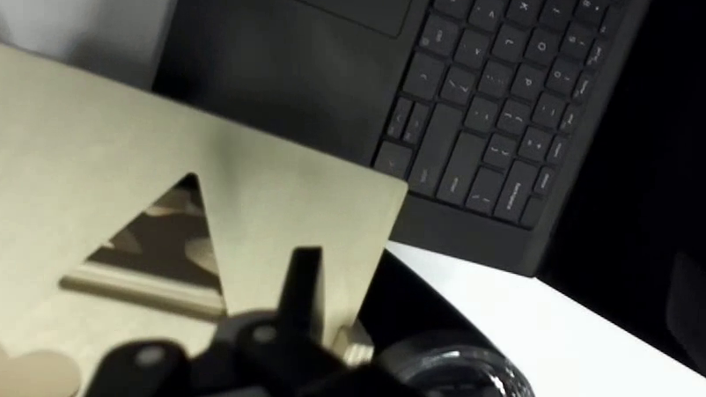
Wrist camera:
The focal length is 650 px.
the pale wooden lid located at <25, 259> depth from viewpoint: 167 millimeters
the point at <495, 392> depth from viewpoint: 208 millimeters
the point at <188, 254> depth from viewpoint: 189 millimeters
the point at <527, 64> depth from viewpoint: 315 millimeters
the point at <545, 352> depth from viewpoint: 396 millimeters
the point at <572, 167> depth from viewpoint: 339 millimeters
